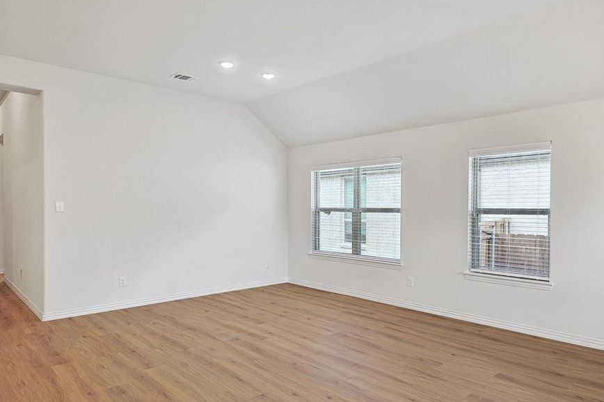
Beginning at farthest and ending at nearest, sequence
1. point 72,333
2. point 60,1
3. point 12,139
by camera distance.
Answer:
point 12,139 → point 72,333 → point 60,1

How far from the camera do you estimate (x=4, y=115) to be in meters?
6.37

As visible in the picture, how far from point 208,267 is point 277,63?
2991mm

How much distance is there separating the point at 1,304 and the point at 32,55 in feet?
10.00

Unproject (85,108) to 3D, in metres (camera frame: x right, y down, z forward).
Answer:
(-2.48, -1.06, 4.75)

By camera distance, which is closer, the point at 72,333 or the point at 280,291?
the point at 72,333

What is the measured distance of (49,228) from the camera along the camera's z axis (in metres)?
4.48

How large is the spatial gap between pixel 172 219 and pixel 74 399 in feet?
9.82

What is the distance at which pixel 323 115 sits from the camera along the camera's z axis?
18.4 ft

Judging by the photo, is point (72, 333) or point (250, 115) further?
point (250, 115)

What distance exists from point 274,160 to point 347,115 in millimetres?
1704

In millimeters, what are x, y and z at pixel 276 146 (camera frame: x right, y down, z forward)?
(-411, -884, 6690)

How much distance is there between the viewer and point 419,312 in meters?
4.93

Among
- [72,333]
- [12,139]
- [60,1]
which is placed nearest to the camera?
[60,1]

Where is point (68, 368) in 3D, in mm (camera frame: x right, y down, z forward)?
(-1791, 1289, 3176)

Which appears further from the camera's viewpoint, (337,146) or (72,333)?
(337,146)

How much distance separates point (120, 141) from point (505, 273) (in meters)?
4.62

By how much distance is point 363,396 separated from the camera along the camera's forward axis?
2742 millimetres

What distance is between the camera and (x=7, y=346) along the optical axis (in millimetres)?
3680

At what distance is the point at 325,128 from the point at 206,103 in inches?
67.2

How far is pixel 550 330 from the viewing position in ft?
13.0

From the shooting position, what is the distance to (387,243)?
551cm

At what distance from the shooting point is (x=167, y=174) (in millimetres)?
5438
